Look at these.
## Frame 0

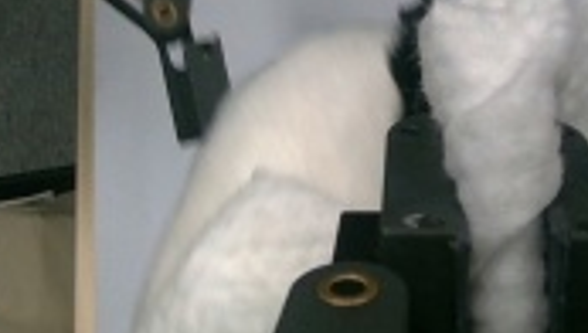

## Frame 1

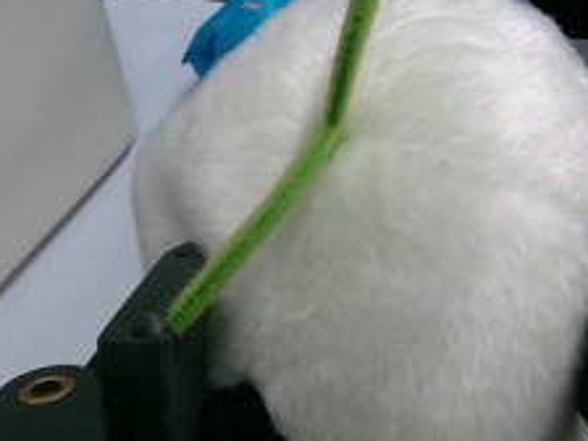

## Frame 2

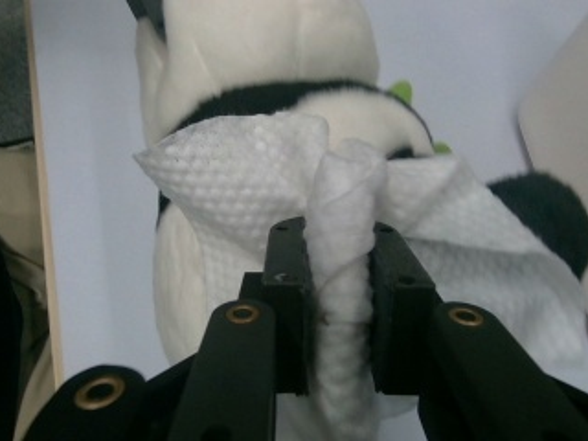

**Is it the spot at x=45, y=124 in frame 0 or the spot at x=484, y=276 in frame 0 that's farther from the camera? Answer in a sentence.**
Between the spot at x=45, y=124 in frame 0 and the spot at x=484, y=276 in frame 0, the more distant from the lens is the spot at x=45, y=124 in frame 0.

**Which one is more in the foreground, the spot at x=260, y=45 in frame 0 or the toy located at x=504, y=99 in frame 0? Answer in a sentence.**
Of the spot at x=260, y=45 in frame 0 and the toy located at x=504, y=99 in frame 0, the shallower in depth is the toy located at x=504, y=99 in frame 0.

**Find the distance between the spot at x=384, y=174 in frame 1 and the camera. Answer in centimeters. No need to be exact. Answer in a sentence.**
The camera is separated from the spot at x=384, y=174 in frame 1 by 8 centimeters.

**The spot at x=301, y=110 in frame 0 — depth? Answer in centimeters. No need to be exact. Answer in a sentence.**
The estimated depth of the spot at x=301, y=110 in frame 0 from the camera is 12 centimeters.

